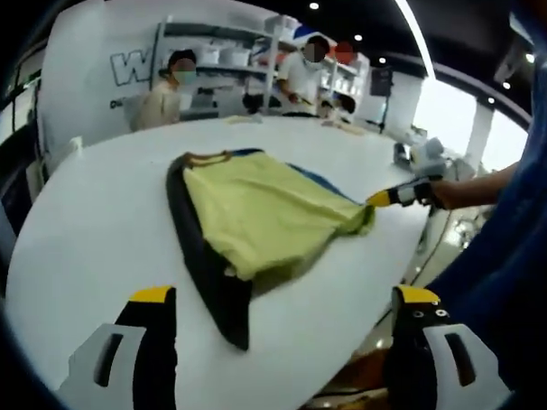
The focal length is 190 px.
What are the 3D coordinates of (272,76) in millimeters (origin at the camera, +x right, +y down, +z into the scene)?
(-40, -1752, 2201)

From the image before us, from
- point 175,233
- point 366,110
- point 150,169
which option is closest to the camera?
point 175,233

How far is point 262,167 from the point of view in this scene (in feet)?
1.544

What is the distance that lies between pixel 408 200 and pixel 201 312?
38.7 centimetres

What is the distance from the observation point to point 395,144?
0.765m

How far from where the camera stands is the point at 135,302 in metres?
0.071

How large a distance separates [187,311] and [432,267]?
2.013m

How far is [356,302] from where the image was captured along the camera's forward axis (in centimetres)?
19.8

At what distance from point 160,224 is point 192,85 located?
2.741 metres

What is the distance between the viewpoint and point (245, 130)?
0.858 m

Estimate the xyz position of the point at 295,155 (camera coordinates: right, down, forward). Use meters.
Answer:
(0.072, -0.162, 0.616)

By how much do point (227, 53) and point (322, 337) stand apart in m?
2.636

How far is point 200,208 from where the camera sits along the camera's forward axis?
0.951ft

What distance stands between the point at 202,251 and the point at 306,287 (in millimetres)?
133

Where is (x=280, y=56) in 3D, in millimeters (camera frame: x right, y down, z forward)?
(79, -2556, 2586)

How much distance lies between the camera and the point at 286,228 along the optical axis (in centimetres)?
29.2

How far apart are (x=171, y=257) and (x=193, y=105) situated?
9.098 feet

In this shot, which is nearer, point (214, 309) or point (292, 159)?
point (214, 309)

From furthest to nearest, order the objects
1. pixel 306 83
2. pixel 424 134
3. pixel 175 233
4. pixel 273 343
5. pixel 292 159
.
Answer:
pixel 424 134
pixel 306 83
pixel 292 159
pixel 175 233
pixel 273 343

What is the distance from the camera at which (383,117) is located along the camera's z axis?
5.957 ft

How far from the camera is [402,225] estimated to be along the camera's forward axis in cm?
34.4

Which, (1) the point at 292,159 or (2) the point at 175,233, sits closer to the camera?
(2) the point at 175,233

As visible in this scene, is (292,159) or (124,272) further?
(292,159)
